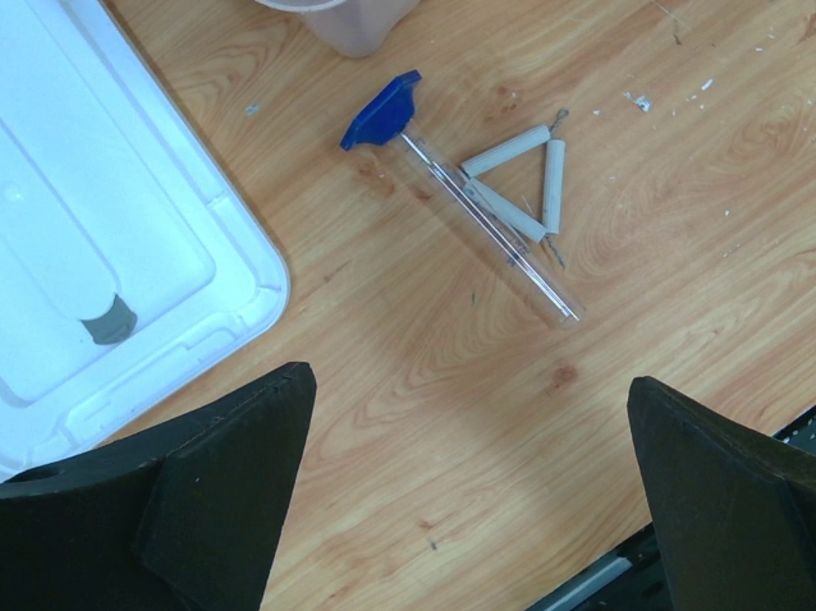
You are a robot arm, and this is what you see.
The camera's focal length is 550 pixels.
Prompt: Placing a thin print of this photo face down on a lightbox and looking down through the paper, which side would the white lid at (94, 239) appear on: right or left?
Response: right

Prompt: With the picture turned half a revolution, where would the white lid lie relative to the gripper, left or right?
Response: right

